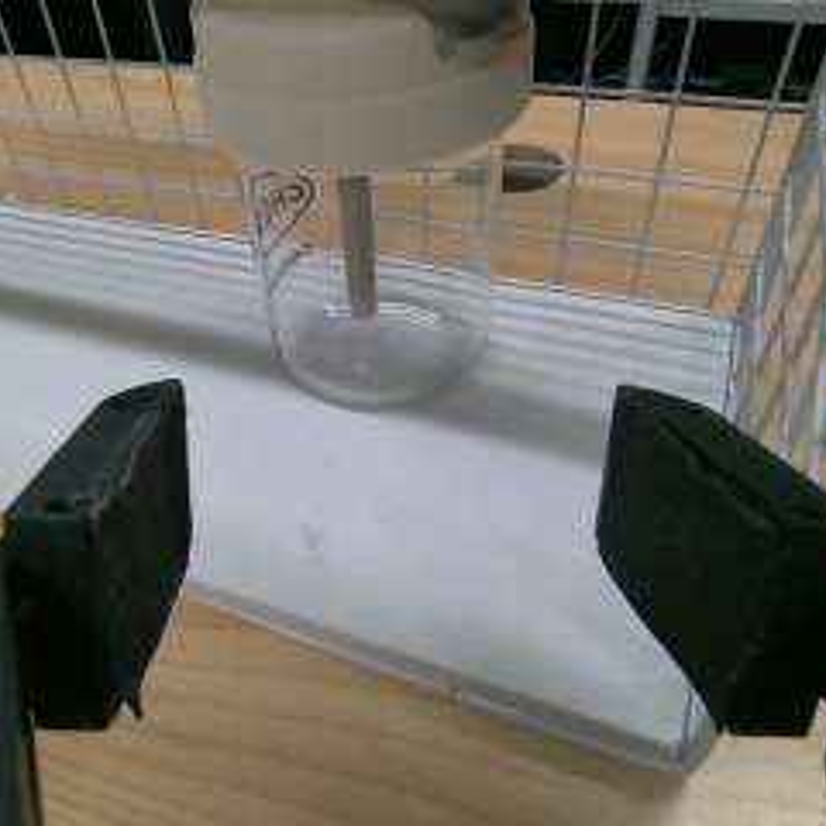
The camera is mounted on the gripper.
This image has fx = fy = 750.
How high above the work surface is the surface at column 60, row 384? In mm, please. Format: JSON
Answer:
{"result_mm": 17}
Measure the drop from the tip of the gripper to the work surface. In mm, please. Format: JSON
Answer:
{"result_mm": 98}
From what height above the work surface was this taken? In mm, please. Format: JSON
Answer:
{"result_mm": 182}
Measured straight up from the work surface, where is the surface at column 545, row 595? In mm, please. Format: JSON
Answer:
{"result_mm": 17}
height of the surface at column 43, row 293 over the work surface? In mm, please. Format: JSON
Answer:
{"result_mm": 18}
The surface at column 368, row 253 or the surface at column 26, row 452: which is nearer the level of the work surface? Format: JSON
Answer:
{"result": "surface at column 26, row 452"}
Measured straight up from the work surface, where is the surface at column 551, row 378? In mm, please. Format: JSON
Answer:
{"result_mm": 18}
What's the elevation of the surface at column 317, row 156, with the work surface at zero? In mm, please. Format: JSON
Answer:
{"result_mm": 106}
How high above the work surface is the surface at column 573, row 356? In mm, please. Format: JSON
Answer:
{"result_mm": 18}
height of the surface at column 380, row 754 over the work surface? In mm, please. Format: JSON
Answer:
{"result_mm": 0}
